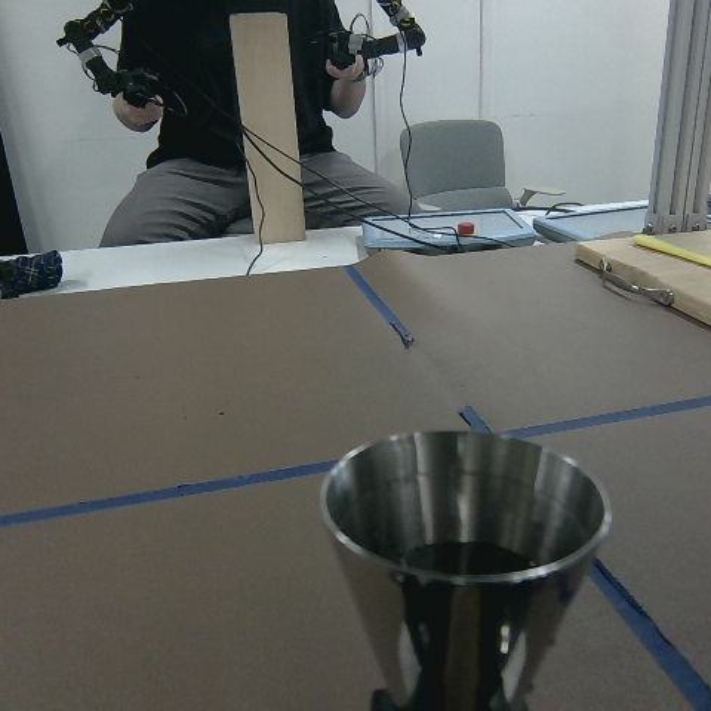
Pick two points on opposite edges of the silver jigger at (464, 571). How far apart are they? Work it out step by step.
True size ≈ 5.1 cm
Edge pixels: (344, 571), (585, 571)
Apparent size = 585 − 344 = 241 px
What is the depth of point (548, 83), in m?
2.711
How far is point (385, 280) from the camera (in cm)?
68.6
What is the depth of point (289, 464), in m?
0.374
